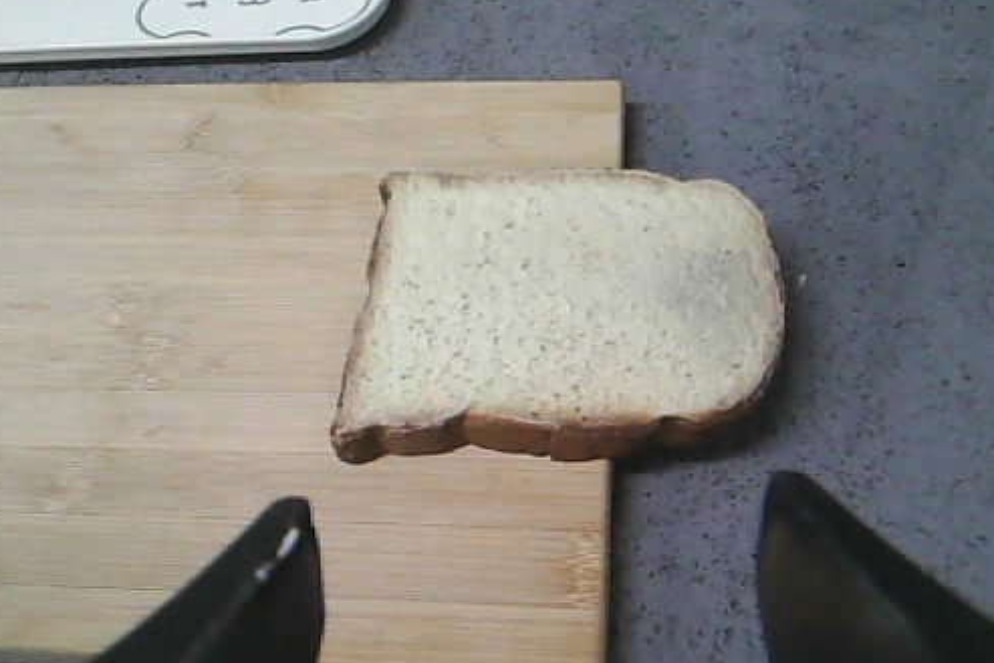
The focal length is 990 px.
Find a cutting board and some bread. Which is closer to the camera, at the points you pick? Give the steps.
Cutting board: pixel (128, 287), depth ≈ 36.2 cm
Bread: pixel (571, 313), depth ≈ 31.9 cm
Depths: 31.9 < 36.2
Closer: bread
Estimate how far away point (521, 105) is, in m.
0.401
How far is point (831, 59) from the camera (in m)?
0.425
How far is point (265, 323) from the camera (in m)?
0.348
